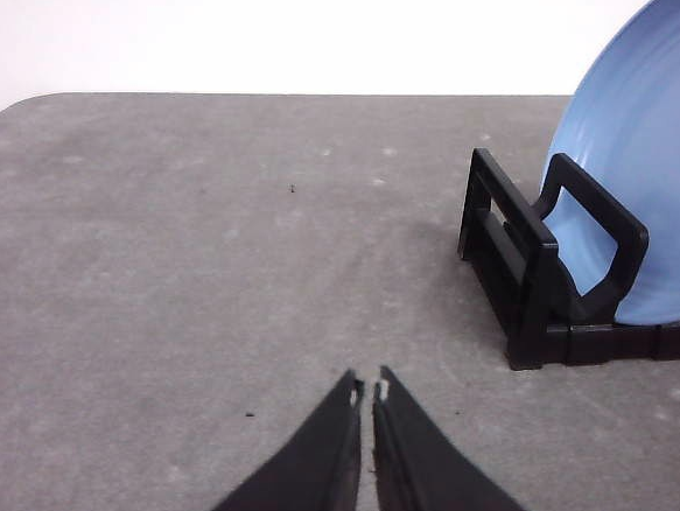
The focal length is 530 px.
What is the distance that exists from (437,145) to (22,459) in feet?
1.444

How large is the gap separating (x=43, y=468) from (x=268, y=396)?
9.9 centimetres

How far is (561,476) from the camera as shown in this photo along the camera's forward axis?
226mm

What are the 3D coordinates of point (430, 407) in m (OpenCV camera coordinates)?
(0.045, 0.075, 0.258)

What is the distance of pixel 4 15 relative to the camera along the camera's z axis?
25.37 inches

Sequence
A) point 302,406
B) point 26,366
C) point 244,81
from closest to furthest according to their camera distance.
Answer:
point 302,406 → point 26,366 → point 244,81

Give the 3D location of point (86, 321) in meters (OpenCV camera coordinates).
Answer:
(-0.146, 0.038, 0.316)

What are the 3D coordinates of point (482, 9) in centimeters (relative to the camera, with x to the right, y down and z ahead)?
(17.4, -30.0, 64.3)

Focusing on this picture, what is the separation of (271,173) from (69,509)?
1.071ft

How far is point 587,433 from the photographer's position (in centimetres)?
24.4

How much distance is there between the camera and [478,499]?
0.238 ft

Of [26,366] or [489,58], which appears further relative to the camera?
[489,58]

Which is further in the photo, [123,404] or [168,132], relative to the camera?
[168,132]

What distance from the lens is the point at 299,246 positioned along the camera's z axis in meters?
0.383

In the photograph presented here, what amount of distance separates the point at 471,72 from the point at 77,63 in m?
0.494

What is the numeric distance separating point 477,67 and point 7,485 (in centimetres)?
64.7

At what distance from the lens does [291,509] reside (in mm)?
71

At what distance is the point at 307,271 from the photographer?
35.7cm

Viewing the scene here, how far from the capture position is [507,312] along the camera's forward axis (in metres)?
0.299

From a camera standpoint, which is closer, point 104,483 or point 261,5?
point 104,483

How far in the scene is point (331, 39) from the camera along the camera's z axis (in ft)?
2.165

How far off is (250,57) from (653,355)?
0.568 meters

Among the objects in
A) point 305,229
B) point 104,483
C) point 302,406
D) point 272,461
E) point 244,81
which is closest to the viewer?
point 272,461
